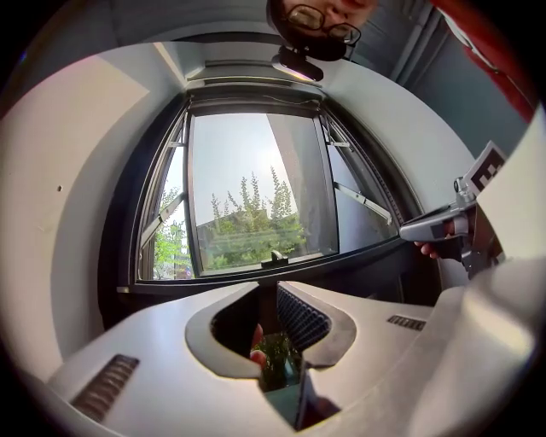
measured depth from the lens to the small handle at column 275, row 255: 0.55 metres.
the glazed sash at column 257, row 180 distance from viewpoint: 0.56 metres.
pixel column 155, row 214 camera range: 0.28 metres.
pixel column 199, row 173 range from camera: 0.50 metres.
